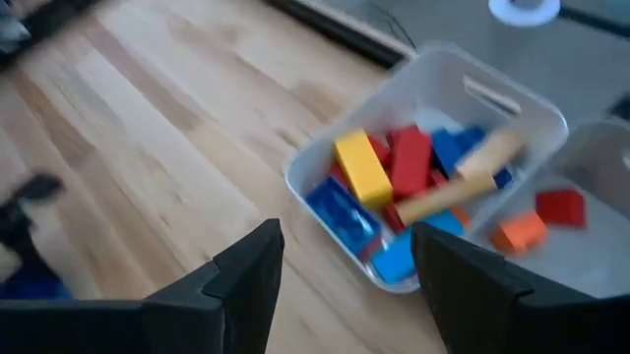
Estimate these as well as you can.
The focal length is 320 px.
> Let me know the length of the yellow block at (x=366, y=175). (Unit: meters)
0.070
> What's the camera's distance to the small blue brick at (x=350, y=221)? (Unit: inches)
10.3
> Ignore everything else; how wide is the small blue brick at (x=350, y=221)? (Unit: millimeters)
32
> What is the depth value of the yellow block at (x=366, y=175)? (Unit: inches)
10.7
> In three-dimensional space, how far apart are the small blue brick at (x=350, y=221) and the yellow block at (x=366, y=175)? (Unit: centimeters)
4.2
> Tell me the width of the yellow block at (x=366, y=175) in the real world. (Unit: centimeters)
3.0
